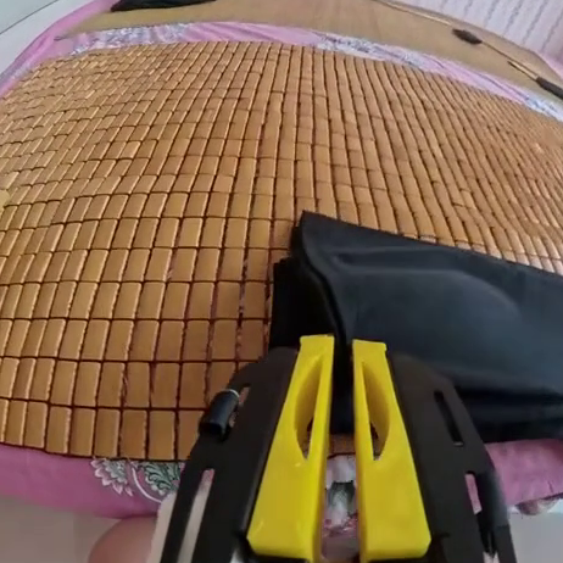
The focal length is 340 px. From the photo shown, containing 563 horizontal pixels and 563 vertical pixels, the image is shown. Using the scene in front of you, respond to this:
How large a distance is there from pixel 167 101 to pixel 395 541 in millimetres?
615

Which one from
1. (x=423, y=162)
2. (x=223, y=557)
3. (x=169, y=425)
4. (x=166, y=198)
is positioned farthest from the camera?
(x=423, y=162)

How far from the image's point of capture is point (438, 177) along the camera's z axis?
0.455 metres

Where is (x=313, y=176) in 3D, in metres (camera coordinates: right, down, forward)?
(0.037, -0.133, 0.424)

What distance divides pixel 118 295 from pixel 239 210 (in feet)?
0.495

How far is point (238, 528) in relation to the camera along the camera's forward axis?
57 mm

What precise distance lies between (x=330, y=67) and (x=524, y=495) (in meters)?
0.785

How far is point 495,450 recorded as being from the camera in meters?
0.239

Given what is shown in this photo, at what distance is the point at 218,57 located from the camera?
0.640 meters

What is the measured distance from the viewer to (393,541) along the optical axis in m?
0.051

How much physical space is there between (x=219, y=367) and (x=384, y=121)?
47.5 cm

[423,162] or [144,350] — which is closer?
[144,350]

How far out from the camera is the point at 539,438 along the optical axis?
0.785 ft

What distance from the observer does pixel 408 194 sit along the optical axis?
16.60 inches

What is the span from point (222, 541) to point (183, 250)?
308 millimetres

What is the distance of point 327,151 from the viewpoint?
1.489 feet

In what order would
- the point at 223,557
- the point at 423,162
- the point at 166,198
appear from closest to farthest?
1. the point at 223,557
2. the point at 166,198
3. the point at 423,162

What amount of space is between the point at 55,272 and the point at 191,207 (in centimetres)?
15.9

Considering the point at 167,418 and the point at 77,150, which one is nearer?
the point at 167,418

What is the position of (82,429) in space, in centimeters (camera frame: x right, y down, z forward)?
(-16.7, 11.1, 24.1)

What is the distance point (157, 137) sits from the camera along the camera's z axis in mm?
457

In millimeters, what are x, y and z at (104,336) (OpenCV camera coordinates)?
(-159, 44, 286)
